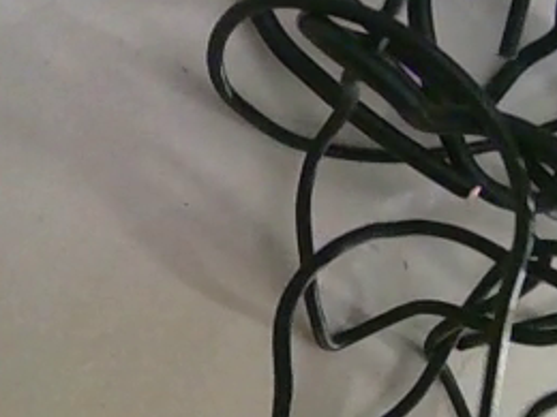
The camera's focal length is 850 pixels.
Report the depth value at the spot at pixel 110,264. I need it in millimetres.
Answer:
98 mm
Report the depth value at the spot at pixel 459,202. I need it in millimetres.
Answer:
116 mm
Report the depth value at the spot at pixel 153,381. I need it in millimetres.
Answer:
102 mm
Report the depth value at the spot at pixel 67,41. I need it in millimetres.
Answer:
93 mm
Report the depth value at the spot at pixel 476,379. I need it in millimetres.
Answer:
121 mm
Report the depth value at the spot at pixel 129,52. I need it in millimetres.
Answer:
96 mm
